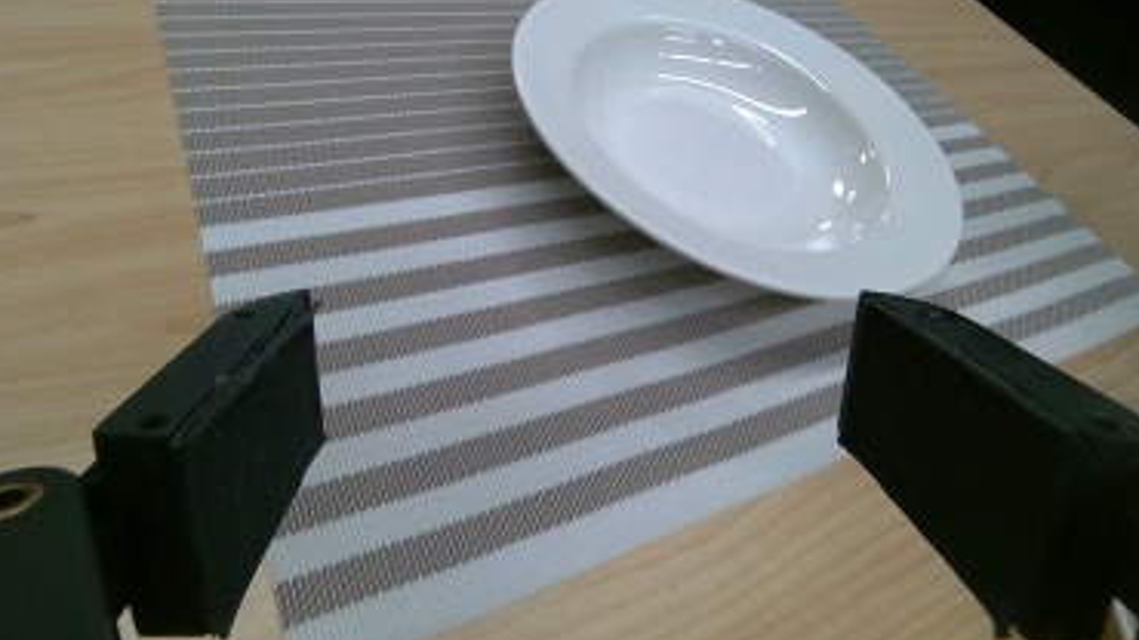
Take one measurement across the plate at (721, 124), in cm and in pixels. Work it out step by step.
Actual size ≈ 20.6 cm
Edge pixels: (519, 28), (956, 247)
Size in pixels = sqrt((956 - 519)^2 + (247 - 28)^2) = 489 px
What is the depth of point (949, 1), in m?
0.550
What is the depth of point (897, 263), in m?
0.262
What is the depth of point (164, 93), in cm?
26.4
